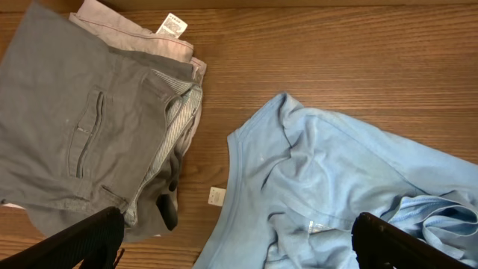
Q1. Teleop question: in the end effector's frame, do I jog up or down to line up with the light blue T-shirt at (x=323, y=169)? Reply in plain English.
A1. Move the gripper down.

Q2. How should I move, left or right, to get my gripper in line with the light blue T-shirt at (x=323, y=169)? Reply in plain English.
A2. The light blue T-shirt? right.

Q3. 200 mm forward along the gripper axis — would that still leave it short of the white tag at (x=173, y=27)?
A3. yes

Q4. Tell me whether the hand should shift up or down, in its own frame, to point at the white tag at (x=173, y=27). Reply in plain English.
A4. Move up.

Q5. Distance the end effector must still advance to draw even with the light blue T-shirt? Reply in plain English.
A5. Looks like 225 mm.

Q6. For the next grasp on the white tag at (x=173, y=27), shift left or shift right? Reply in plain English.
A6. Hmm, left.

